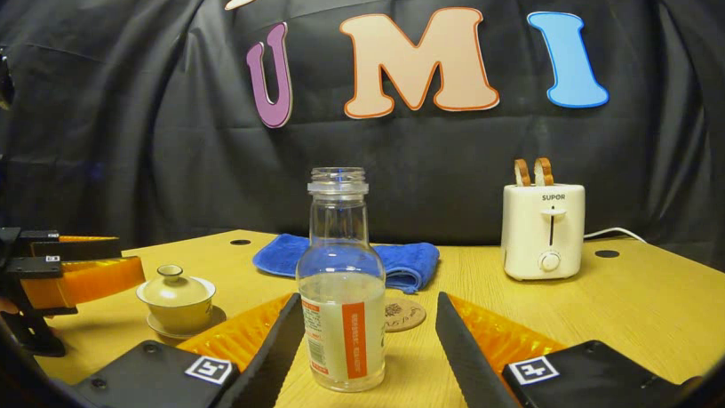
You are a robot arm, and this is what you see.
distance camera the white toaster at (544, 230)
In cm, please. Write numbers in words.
Thirty-five centimetres.
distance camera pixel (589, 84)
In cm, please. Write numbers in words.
Forty-four centimetres.
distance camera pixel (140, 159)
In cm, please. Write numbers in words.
Seventy-two centimetres.
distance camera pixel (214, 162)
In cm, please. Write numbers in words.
Eighty-six centimetres.
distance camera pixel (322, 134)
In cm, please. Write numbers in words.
Seventy centimetres.
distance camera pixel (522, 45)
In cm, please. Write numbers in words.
Forty-nine centimetres.
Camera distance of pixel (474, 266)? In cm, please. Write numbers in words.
Fifty centimetres.
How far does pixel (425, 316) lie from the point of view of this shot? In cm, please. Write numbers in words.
Thirty-one centimetres.
